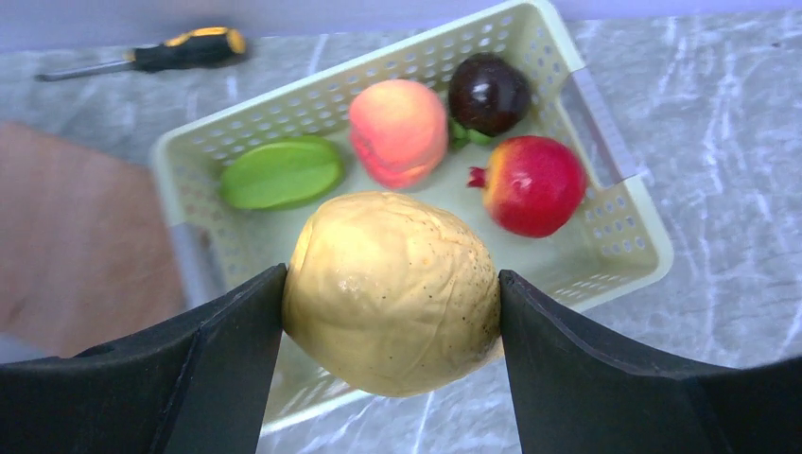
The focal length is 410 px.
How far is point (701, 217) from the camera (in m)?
0.334
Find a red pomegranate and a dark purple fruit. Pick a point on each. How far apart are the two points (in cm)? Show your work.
Red pomegranate: pixel (534, 184), depth ≈ 27.7 cm
Dark purple fruit: pixel (488, 93), depth ≈ 29.6 cm
Offset across the image ≈ 7.4 cm
Depth offset = 29.6 - 27.7 = 1.9 cm
Straight-line distance = √(offset across the image² + depth offset²) = √(7.4² + 1.9²) = 7.6 cm
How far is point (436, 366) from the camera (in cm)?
12.0
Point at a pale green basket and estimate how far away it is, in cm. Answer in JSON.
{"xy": [615, 232], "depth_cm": 28.8}
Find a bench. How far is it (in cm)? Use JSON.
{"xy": [719, 142], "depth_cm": 34.2}
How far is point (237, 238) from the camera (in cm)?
32.6
